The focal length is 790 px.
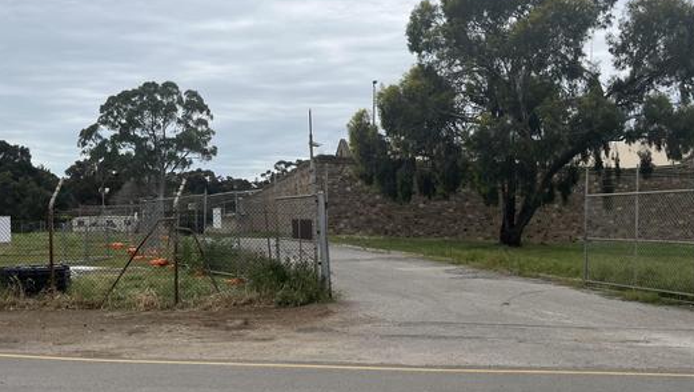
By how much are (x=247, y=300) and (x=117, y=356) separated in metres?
4.36

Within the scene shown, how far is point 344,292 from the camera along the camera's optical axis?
629 inches

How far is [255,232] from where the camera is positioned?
54.8 ft

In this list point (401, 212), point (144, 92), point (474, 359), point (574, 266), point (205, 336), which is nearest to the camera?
point (474, 359)

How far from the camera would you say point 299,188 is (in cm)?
4743

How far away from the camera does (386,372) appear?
8.44 meters

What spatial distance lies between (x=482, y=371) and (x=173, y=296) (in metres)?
7.29

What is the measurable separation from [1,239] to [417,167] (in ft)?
62.6

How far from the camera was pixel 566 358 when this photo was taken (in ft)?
30.9

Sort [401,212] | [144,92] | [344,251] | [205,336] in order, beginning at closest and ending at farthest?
[205,336] → [344,251] → [401,212] → [144,92]

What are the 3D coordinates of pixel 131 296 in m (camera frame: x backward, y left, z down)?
(-14.35, 3.91, 1.82)

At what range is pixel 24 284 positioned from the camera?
1452cm

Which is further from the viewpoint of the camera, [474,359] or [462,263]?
[462,263]

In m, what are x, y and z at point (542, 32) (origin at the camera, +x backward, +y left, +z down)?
(-32.31, -8.03, -6.69)

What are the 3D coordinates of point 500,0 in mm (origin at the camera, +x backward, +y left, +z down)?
(-34365, -6688, -8518)

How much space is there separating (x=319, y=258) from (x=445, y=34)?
72.2 feet

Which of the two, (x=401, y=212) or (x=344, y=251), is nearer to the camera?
(x=344, y=251)

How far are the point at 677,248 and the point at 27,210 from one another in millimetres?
64777

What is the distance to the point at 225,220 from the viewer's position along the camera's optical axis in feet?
68.1

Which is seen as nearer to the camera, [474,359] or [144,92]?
[474,359]

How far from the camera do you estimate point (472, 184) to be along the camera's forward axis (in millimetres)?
37011

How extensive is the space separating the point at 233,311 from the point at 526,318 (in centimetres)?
486

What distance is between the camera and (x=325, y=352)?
32.2 ft
